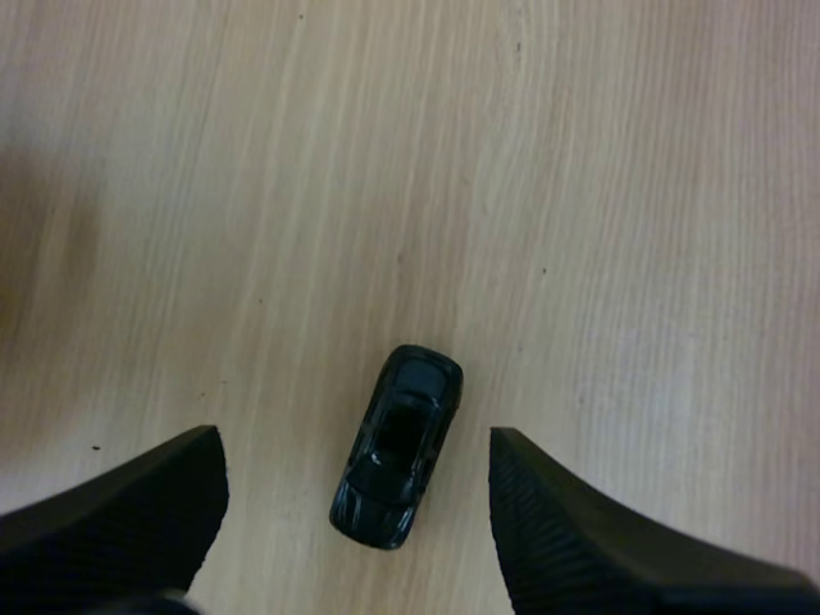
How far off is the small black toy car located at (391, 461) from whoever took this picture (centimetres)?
15.7 cm.
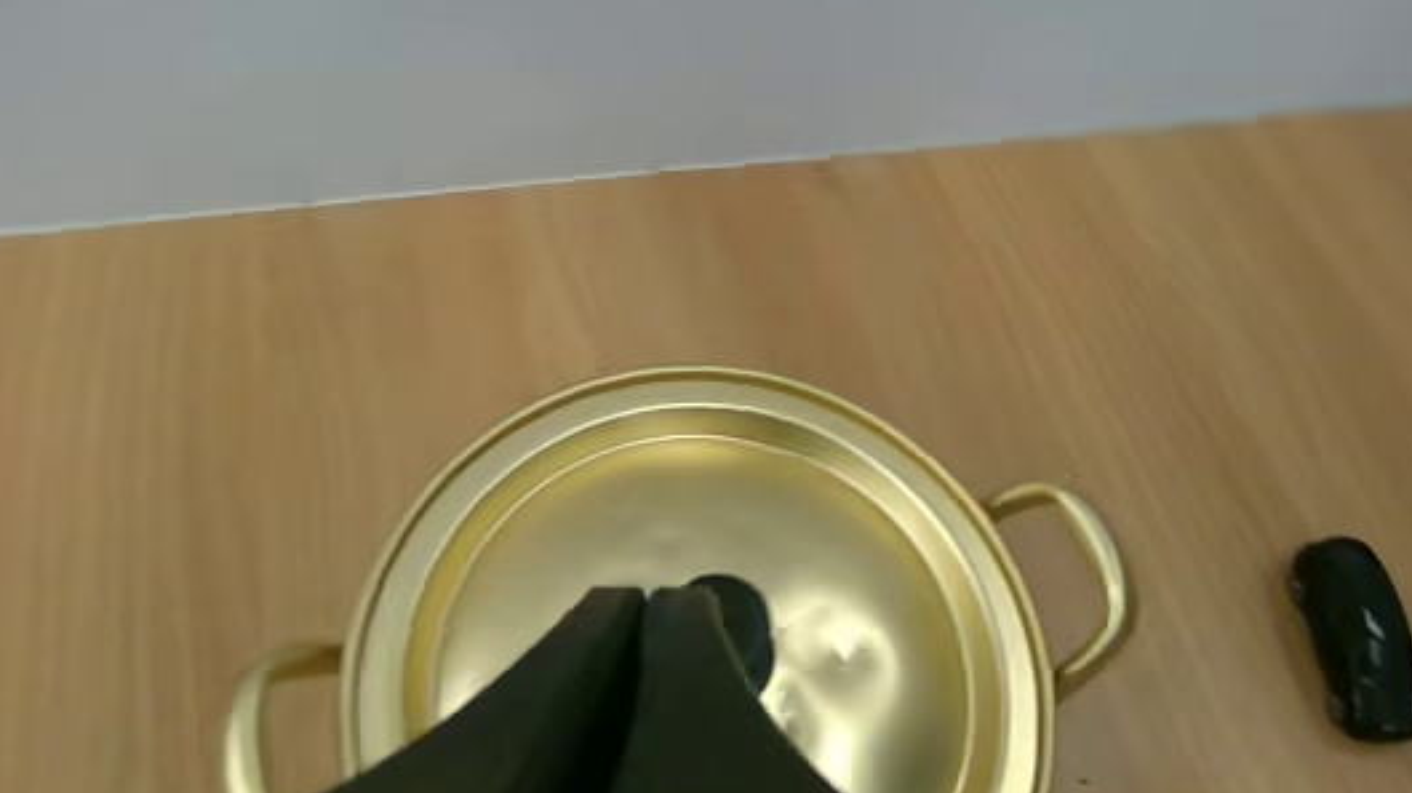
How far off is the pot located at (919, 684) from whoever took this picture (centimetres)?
26.0 cm.
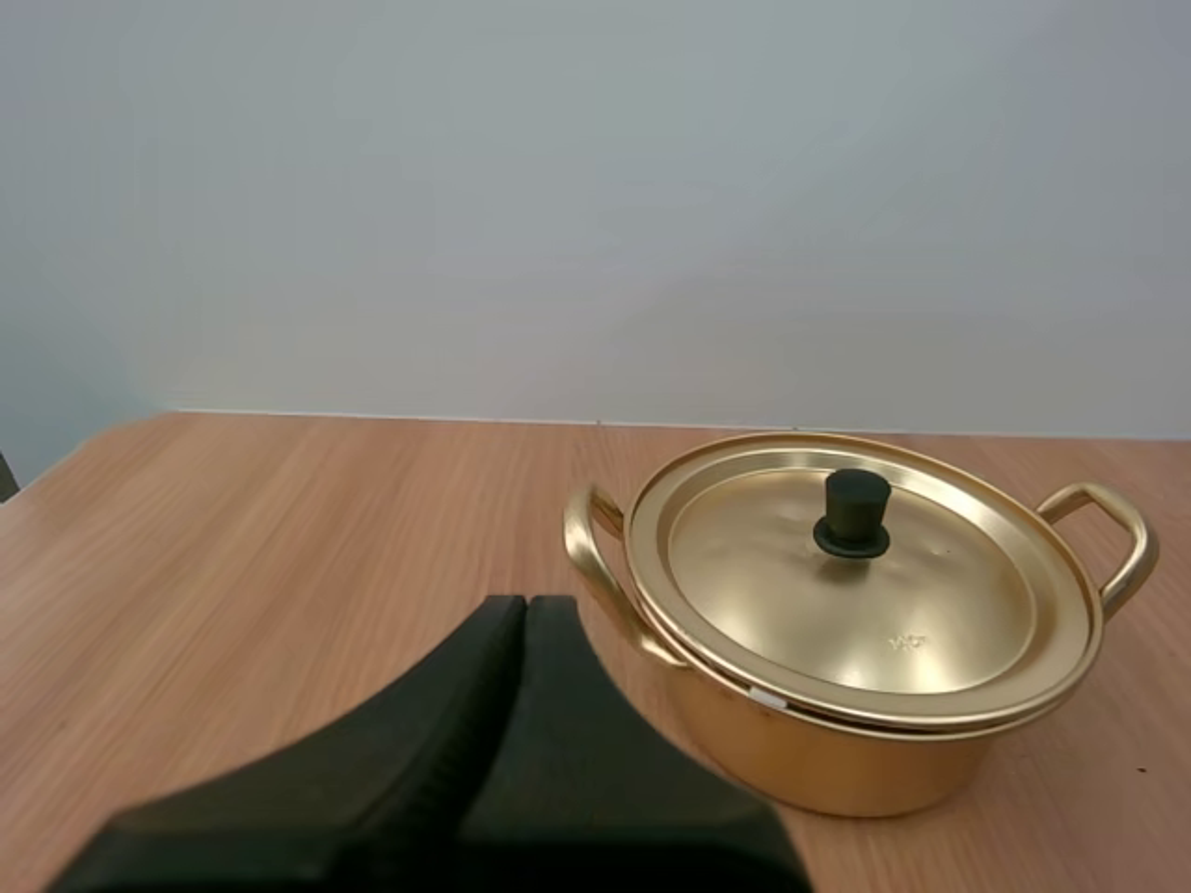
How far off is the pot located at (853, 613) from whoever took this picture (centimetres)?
24.4 cm.
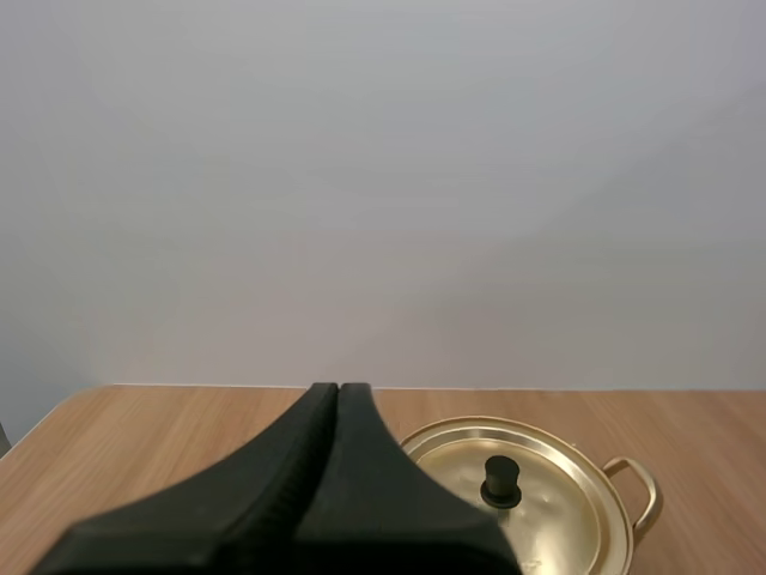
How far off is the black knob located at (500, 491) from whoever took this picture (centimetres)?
30.9 cm.
